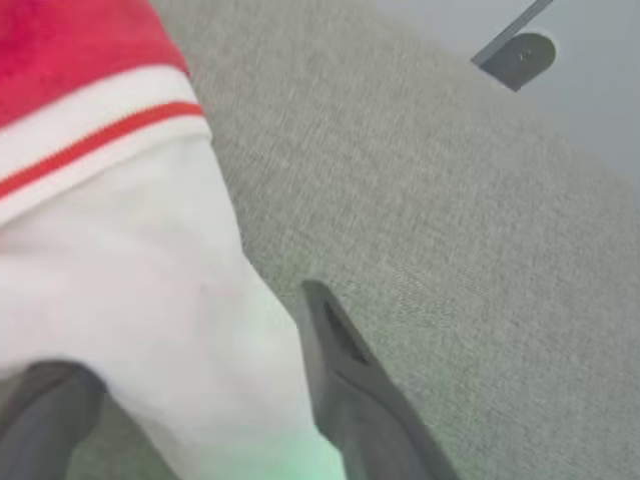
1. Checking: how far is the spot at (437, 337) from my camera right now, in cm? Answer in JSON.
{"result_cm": 16.5}
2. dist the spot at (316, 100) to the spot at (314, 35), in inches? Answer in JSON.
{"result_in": 1.2}
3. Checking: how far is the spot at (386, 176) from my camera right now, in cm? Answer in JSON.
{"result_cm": 17.9}
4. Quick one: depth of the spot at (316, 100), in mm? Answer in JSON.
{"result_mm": 177}
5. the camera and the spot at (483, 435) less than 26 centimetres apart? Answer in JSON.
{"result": true}
